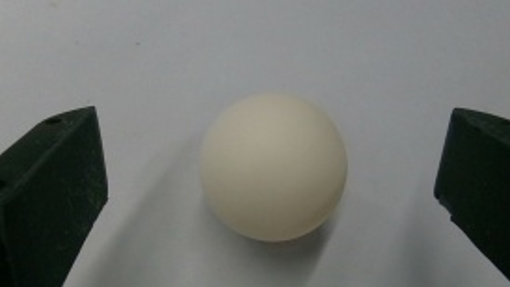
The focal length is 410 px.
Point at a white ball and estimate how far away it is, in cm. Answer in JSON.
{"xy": [274, 155], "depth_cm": 9.4}
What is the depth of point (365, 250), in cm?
12.5
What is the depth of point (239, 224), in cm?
10.3
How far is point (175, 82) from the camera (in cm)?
14.7
